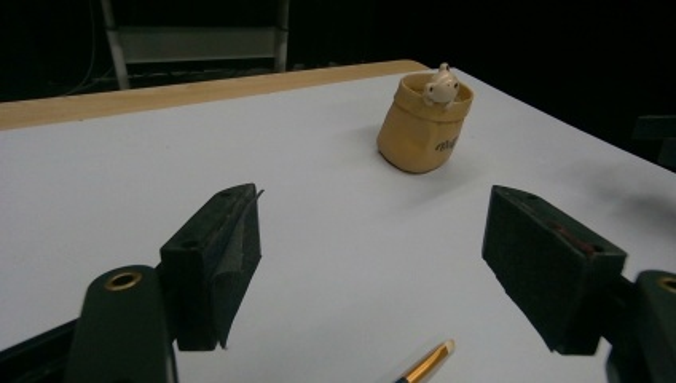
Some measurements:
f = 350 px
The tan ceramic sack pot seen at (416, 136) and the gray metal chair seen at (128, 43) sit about 152.1 centimeters from each other.
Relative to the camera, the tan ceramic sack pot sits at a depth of 32.8 centimeters.
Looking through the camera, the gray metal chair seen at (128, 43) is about 139.8 centimeters away.
